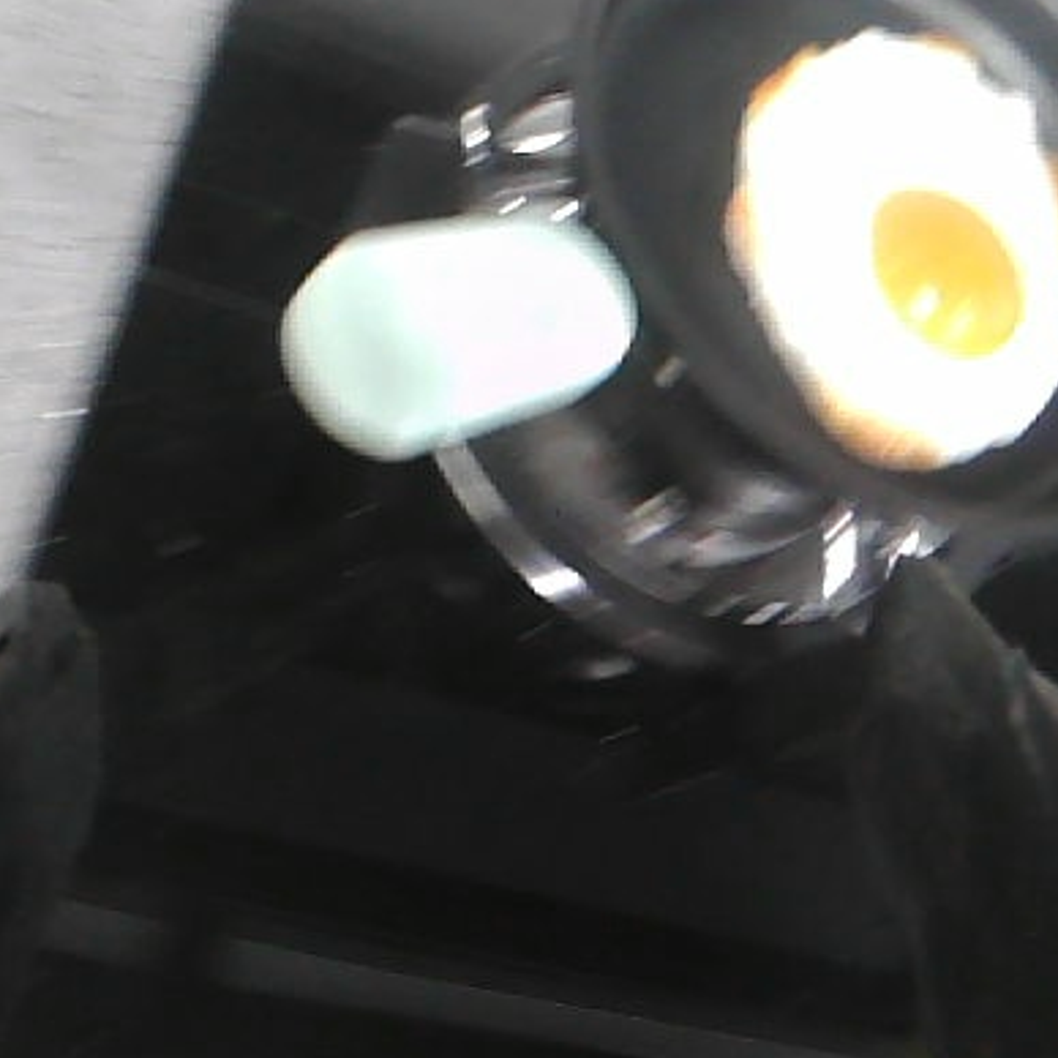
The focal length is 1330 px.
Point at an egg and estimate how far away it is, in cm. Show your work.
Location: (903, 222)
Endpoints: (827, 50), (999, 445)
Size in pixels = √((999 − 827)² + (445 − 50)²) = 431 px
Real size ≈ 10.0 cm
Depth = focal length × real size / size in pixels = 1330 × 10.0 / 431 = 30.9 cm
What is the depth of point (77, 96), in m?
0.31
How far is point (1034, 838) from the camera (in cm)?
8.4
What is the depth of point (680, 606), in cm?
30.6
